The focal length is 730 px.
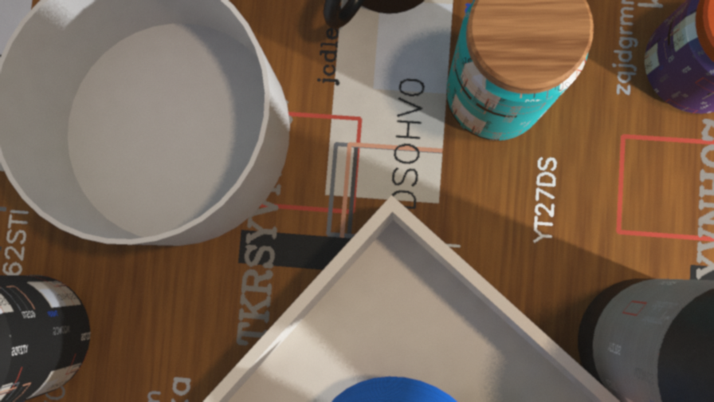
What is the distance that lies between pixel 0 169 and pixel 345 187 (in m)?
0.254

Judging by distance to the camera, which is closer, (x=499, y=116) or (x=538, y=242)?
(x=499, y=116)

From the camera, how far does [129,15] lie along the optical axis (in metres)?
0.506

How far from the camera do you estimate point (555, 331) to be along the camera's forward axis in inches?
19.68

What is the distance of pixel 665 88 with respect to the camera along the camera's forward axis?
490 millimetres

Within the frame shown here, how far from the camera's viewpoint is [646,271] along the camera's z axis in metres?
0.500

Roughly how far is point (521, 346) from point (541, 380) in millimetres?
26

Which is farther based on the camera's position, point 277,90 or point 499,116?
point 277,90

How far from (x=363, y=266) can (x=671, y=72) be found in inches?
9.40

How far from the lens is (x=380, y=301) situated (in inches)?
19.91

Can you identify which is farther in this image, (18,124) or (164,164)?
(164,164)

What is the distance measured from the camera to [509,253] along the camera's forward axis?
50.7cm

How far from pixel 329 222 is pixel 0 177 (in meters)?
0.244

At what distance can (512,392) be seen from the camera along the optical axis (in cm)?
49.5

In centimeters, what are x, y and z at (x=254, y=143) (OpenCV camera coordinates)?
(-7.3, -4.1, 52.0)

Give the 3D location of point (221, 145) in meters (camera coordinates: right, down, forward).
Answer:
(-0.097, -0.040, 0.522)

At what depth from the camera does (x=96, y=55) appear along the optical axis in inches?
20.78

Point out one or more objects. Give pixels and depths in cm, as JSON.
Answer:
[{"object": "pot", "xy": [140, 119], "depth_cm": 52.7}, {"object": "jar", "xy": [515, 62], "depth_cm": 37.5}]
